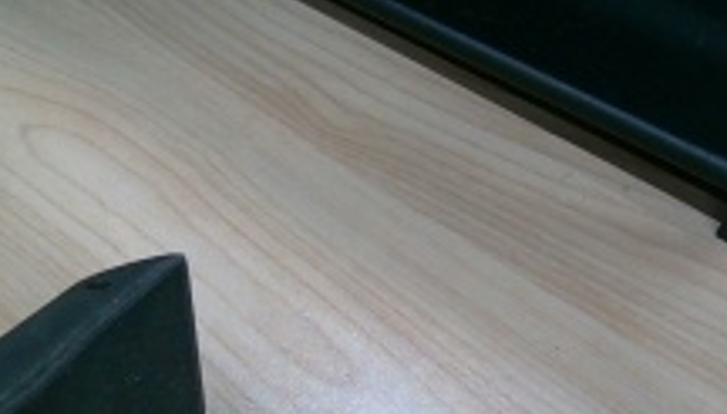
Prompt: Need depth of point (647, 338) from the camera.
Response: 203 millimeters

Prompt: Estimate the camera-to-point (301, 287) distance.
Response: 214 millimeters

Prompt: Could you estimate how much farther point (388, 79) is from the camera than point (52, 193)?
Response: 48 millimeters

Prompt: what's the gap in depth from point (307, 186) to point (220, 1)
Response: 72 millimeters

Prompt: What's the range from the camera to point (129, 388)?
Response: 83 millimeters

